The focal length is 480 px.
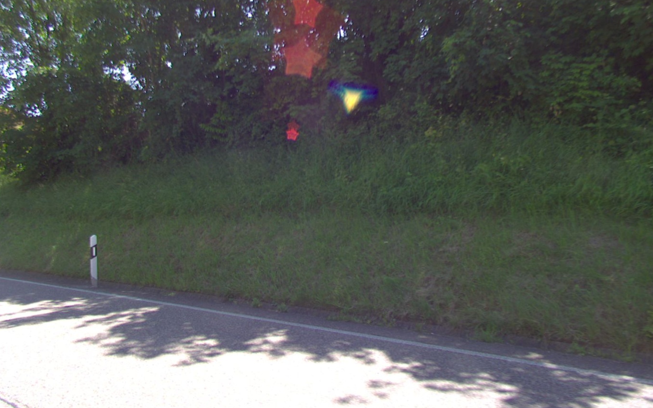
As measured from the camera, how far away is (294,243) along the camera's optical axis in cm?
886

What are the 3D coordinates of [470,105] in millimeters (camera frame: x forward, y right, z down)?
(10968, 3138, -2109)

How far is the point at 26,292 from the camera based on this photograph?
8947 mm

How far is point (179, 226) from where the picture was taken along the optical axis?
36.5 ft

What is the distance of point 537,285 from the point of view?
6306 millimetres

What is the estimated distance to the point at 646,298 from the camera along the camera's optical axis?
572cm

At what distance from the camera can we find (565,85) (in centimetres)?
887

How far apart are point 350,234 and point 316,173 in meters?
2.21

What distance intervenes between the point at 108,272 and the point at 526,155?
8975 millimetres

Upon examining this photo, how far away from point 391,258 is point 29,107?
17.0m

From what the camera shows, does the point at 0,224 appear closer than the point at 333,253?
No

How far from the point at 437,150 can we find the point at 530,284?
375cm

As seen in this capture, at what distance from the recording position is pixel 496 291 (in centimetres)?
657

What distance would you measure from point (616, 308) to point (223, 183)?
8.56 metres

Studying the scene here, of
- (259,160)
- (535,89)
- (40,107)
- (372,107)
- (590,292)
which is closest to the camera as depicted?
(590,292)

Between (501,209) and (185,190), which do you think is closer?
(501,209)

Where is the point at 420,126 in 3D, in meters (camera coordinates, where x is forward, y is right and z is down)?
(10.52, 1.98, -1.61)

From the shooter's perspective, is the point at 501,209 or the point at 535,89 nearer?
the point at 501,209

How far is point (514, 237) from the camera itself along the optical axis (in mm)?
7102

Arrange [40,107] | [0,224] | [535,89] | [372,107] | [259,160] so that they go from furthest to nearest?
[40,107] → [0,224] → [259,160] → [372,107] → [535,89]

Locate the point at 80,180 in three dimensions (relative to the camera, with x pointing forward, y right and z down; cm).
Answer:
(1680, -905, -85)

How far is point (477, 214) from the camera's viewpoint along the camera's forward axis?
305 inches

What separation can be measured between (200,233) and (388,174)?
4.35 meters
